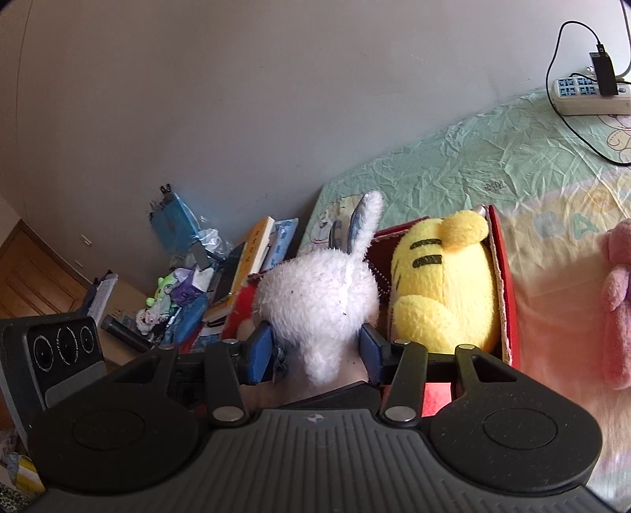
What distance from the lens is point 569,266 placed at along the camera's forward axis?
223 mm

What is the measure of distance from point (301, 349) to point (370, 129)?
58.0 centimetres

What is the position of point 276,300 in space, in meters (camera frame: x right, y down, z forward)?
(-0.019, 0.020, 0.134)

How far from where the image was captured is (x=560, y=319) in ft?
0.668

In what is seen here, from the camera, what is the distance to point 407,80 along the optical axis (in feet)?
1.596

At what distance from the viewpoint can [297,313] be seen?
5.01 inches

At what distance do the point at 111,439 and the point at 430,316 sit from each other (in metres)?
0.130

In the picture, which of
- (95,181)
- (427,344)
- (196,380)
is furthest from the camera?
(95,181)

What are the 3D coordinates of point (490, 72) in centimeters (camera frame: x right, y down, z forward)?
(33.6, -35.8, 41.7)

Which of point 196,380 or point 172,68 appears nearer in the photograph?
point 196,380

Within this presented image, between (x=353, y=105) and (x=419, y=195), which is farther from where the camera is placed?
(x=353, y=105)

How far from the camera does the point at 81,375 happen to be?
4.95 inches

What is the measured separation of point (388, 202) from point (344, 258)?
0.389 m

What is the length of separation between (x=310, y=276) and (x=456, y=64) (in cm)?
54.9

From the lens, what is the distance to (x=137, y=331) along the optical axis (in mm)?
1009

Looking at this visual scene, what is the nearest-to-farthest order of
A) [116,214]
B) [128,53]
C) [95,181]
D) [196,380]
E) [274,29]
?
[196,380], [274,29], [128,53], [95,181], [116,214]

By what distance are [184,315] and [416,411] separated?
0.891m

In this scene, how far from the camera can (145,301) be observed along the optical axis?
1165mm

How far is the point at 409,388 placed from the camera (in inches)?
2.64

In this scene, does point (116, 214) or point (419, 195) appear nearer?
point (419, 195)

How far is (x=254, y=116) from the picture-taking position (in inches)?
24.71

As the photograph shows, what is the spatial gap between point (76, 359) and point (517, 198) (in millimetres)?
478

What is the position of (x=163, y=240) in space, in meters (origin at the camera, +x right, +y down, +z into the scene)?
(-0.566, -0.059, 0.982)
